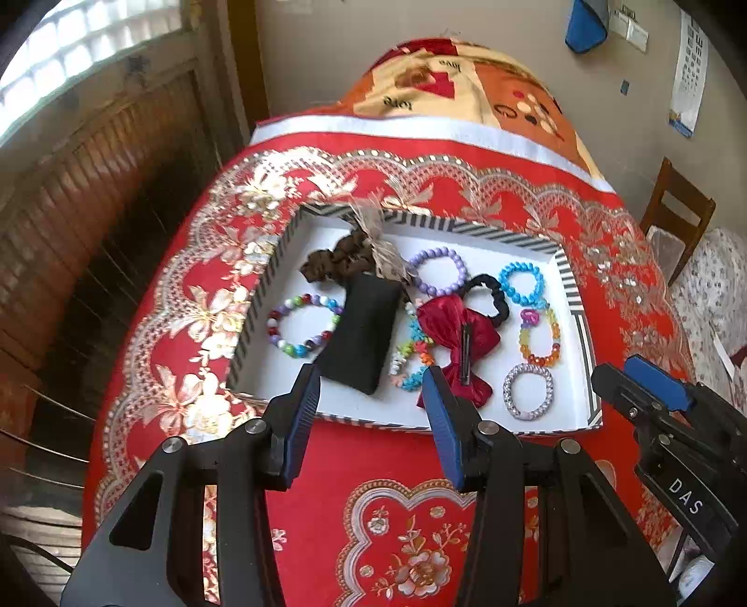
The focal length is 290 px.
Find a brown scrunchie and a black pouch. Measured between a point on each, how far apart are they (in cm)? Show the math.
Brown scrunchie: at (351, 256), depth: about 29.8 cm
Black pouch: at (351, 359), depth: about 22.6 cm
Offset in the image plane: about 9.5 cm
Depth offset = 29.8 - 22.6 = 7.2 cm
Distance = sqrt(offset in the image plane^2 + depth offset^2) = sqrt(9.5^2 + 7.2^2) = 11.9 cm
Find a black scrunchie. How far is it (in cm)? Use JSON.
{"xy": [483, 279], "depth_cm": 28.5}
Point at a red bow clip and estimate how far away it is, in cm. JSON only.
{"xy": [442, 317], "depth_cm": 25.1}
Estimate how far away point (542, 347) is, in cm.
26.2
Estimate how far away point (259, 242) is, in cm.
33.4
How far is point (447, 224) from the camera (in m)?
0.315
